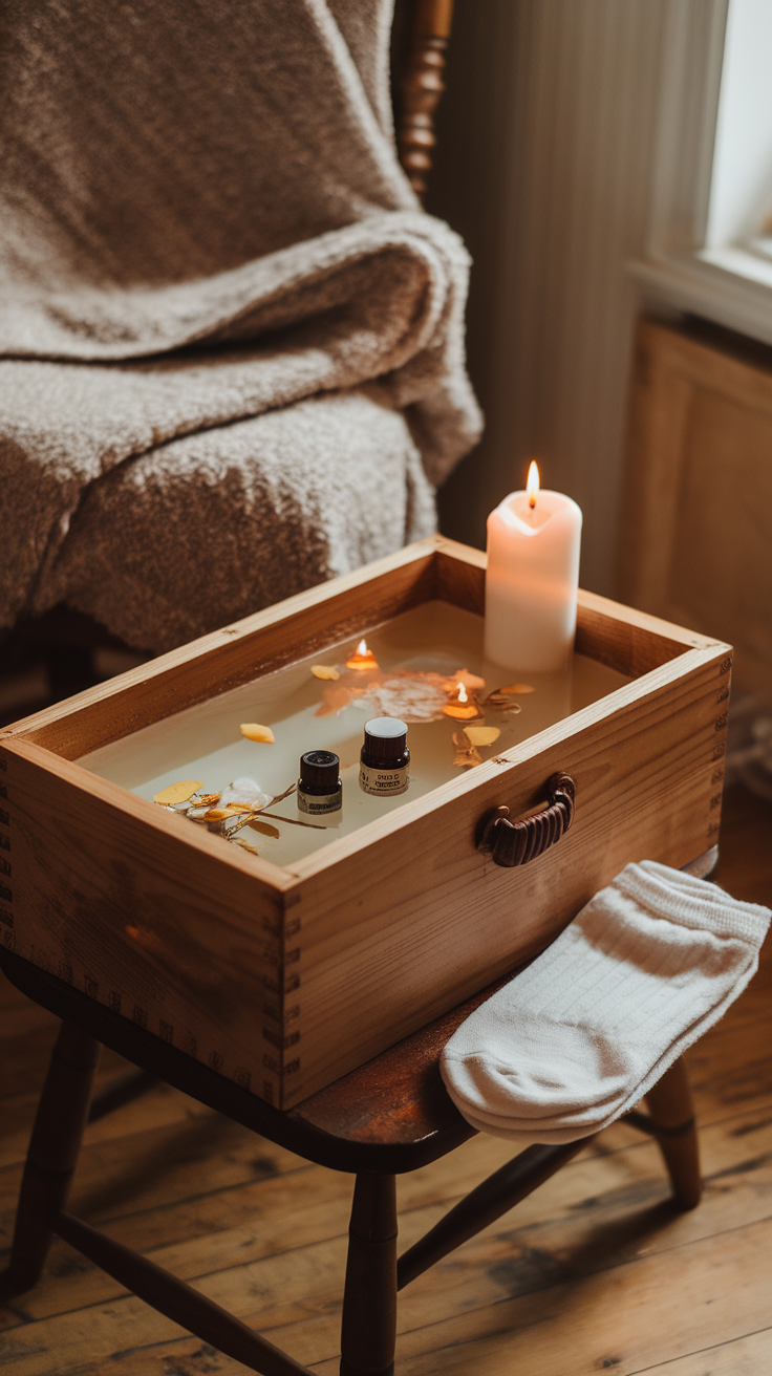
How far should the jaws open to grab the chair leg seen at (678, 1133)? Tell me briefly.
Measured across, the chair leg seen at (678, 1133) comes to 0.03 metres.

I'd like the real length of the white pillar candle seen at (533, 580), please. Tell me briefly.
The actual length of the white pillar candle seen at (533, 580) is close to 0.15 metres.

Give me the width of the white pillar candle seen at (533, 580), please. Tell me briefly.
The white pillar candle seen at (533, 580) is roughly 0.07 metres across.

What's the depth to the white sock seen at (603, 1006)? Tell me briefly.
The white sock seen at (603, 1006) lies at roughly 1.35 metres from the camera.

